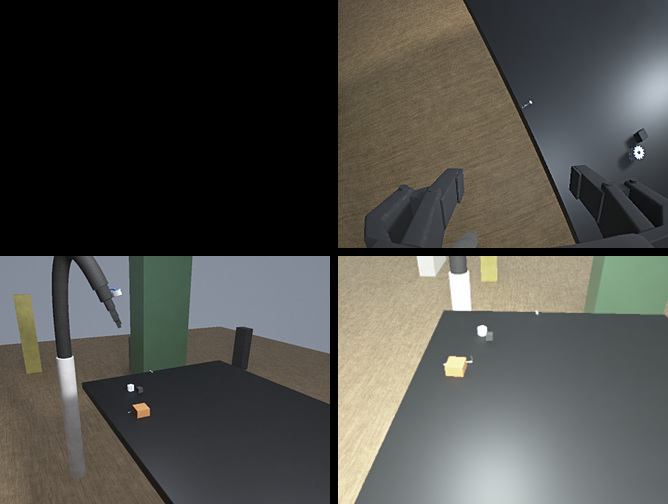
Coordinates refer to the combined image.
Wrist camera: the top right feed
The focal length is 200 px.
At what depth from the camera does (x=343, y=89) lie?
1.262 m

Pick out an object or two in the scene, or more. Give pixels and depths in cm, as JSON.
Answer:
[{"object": "gear", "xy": [635, 153], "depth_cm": 32.4}, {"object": "block", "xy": [640, 135], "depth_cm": 33.6}]

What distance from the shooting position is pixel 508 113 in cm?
119.4

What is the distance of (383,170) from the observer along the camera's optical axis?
1.086 metres

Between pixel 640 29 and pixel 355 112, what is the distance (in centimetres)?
165.8

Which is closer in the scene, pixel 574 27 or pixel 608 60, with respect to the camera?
pixel 608 60

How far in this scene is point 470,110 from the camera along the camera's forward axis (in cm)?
120.0

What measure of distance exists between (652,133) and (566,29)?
0.309m

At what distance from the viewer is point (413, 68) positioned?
129.9cm

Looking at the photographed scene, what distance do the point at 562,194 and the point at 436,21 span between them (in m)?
1.593

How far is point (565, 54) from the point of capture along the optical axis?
1.355 feet

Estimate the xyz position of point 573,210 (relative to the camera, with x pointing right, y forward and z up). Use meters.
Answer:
(0.123, 0.319, -0.150)

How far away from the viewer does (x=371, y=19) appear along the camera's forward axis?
1.496 m

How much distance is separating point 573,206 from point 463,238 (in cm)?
69.8

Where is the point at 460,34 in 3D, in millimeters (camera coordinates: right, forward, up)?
(-315, 1385, 662)

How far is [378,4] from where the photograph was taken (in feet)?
5.136
